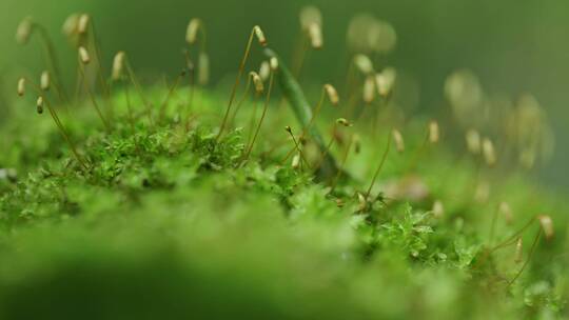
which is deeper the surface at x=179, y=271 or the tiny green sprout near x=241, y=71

the tiny green sprout near x=241, y=71

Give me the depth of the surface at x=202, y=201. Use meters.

0.152 m

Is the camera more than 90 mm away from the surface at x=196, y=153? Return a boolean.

true

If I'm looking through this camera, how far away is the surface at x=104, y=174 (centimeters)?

17.1 cm

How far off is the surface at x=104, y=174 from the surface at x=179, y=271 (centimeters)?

4.0 cm

